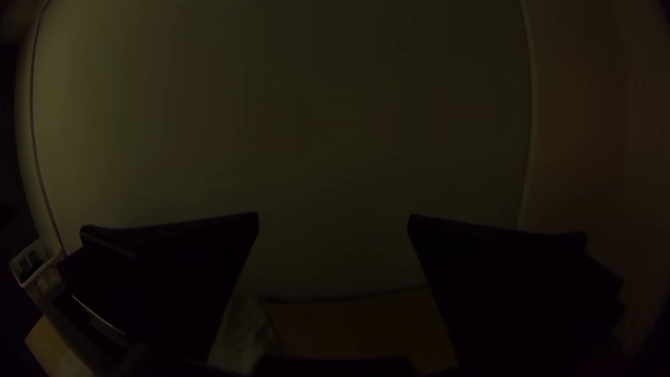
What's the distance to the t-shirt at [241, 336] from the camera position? 37.4 centimeters
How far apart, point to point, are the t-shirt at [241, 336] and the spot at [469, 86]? 71.0 centimeters
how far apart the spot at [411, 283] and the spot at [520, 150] 43.6 centimeters
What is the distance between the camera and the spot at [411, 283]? 52.5 centimeters
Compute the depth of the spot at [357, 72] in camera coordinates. 41.2 centimeters
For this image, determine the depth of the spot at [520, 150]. 47.1 centimeters
